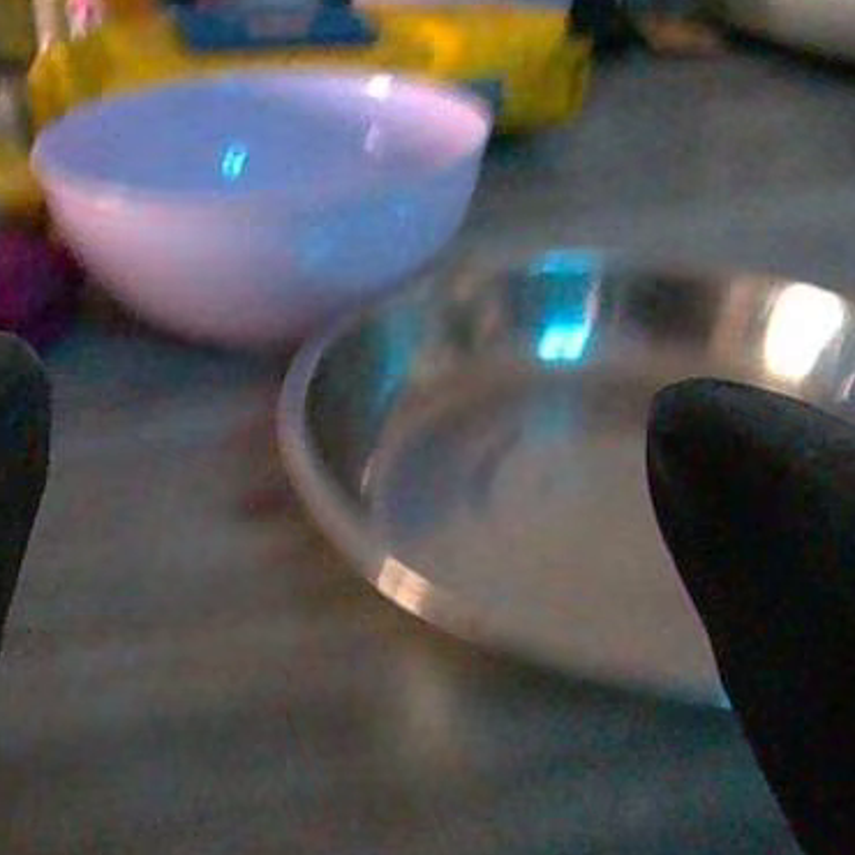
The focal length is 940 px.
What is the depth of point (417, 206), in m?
0.25
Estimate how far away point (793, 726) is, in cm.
7.5
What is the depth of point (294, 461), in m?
0.20
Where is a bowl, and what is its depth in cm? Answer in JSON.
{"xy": [248, 220], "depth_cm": 24.0}
